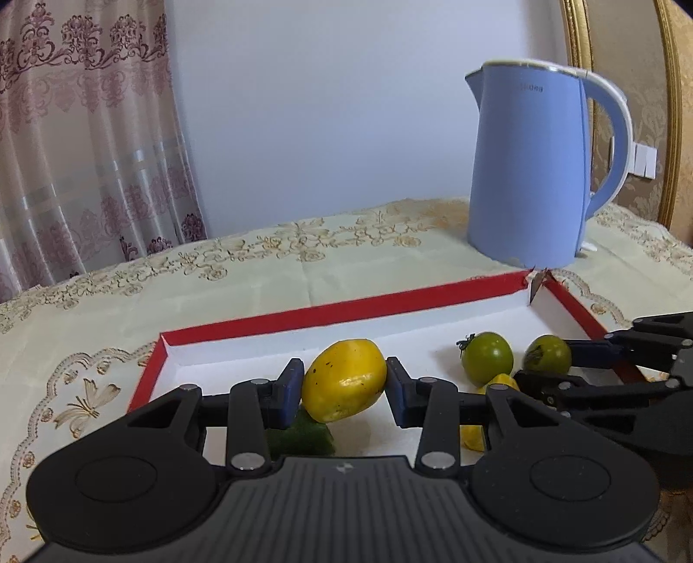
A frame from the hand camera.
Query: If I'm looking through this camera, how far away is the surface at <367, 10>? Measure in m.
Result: Roughly 0.665m.
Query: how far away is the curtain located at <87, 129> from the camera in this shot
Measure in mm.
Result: The depth is 628mm.
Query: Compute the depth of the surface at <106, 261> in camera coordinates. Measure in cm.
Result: It's about 76.5cm away.
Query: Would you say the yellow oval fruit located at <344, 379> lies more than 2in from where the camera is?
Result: yes
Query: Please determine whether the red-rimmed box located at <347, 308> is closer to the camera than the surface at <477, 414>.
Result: no
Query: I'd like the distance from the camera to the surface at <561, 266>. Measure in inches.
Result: Roughly 12.6in.
